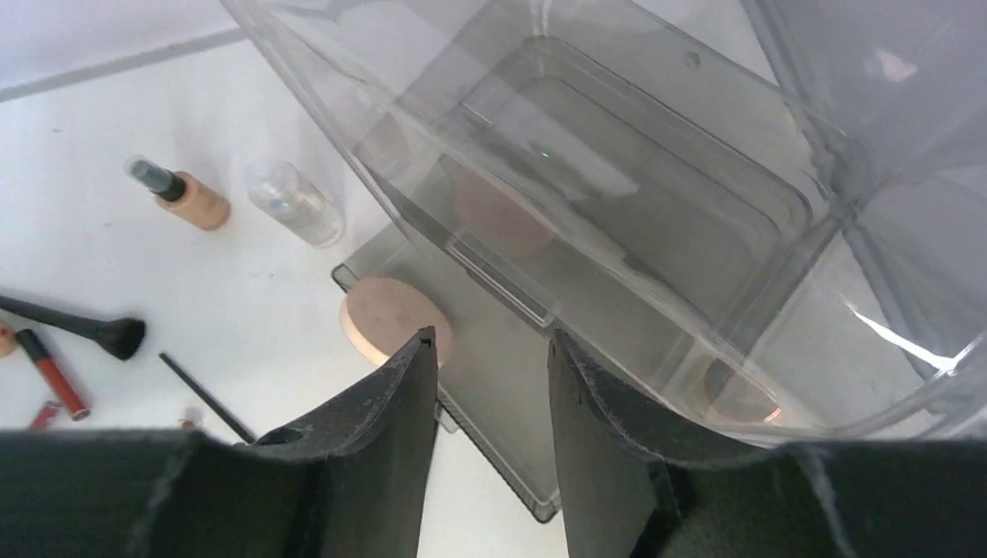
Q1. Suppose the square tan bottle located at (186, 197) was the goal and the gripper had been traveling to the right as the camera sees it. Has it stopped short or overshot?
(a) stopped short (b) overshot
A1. b

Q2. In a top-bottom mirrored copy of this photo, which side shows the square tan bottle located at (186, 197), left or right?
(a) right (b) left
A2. b

